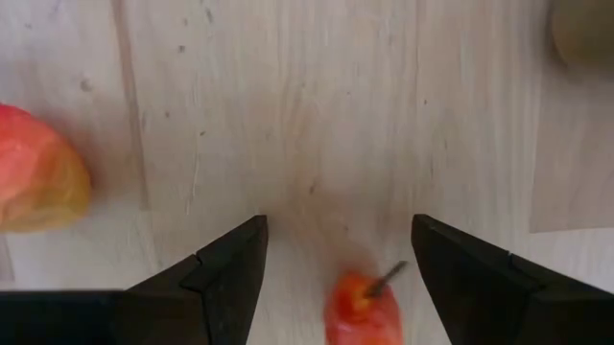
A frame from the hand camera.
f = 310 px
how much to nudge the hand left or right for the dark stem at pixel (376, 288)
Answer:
Right: 0.5 in
